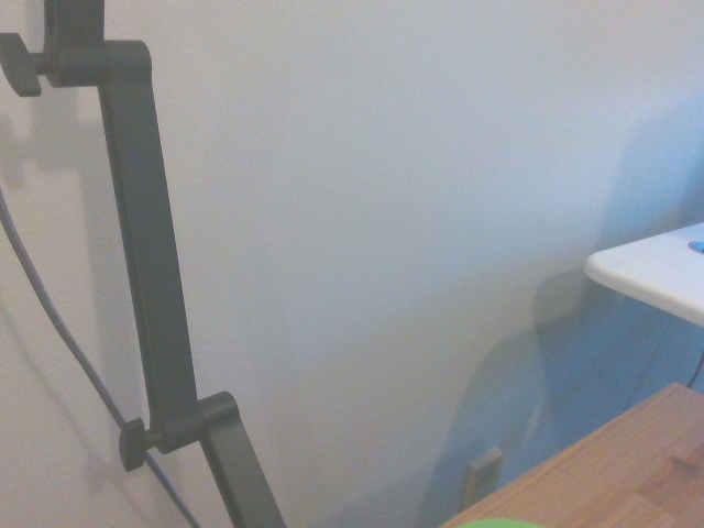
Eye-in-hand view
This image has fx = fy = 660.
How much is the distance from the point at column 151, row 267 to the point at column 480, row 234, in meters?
0.513m.
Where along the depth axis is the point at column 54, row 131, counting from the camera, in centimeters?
45.9cm.
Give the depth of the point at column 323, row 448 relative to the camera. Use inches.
31.2in.
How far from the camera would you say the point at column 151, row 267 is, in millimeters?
399mm.
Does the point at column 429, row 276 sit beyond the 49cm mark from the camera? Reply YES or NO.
YES.
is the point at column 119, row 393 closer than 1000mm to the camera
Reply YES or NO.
YES.
